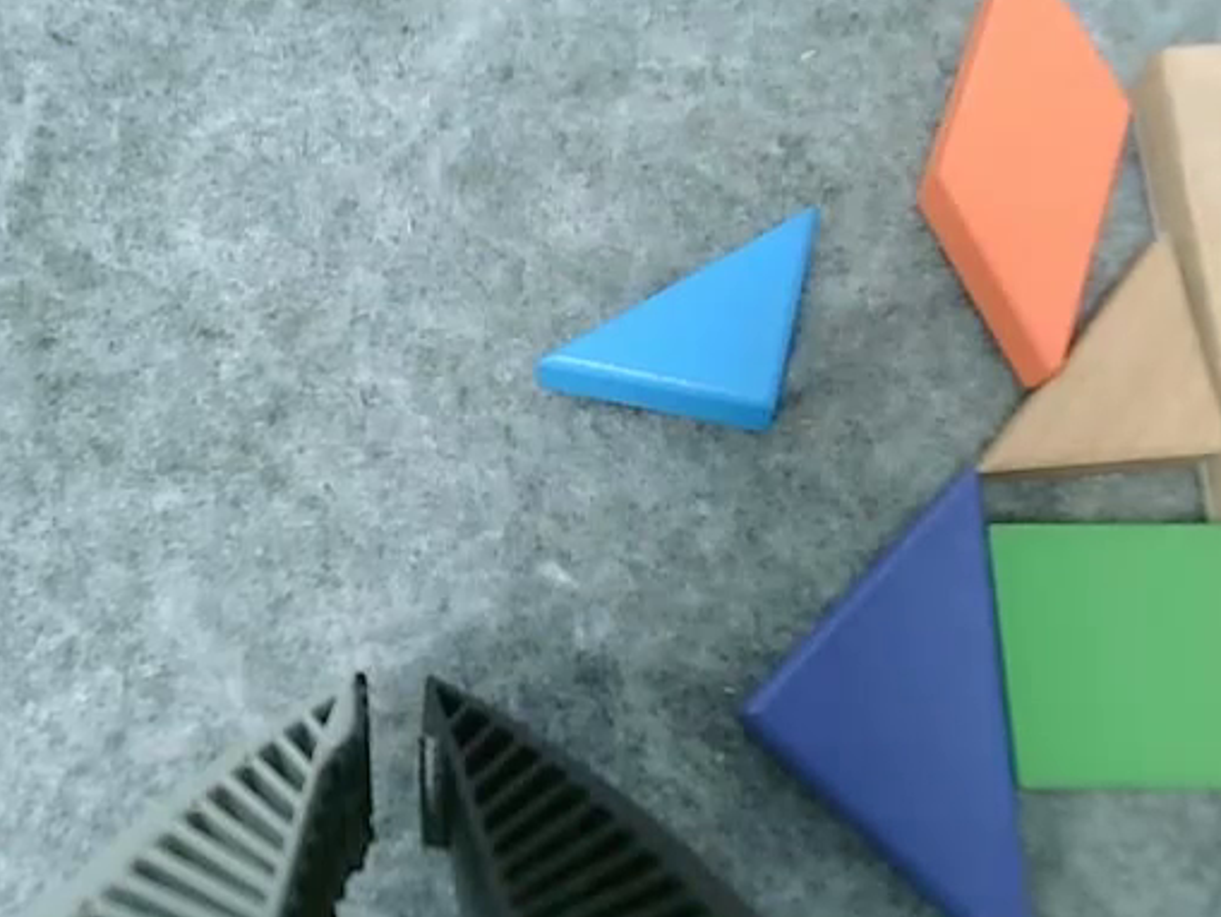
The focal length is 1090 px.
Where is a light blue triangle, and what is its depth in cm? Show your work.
Location: (689, 344)
Edge pixels: (670, 283), (752, 427)
Size in pixels = √((752 - 670)² + (427 - 283)²) = 166 px
Actual size ≈ 2.3 cm
Depth = focal length · actual size / size in pixels = 1090 · 2.3 / 166 = 15.1 cm
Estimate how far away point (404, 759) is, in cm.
14.2
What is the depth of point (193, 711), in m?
0.147
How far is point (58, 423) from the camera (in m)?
0.153
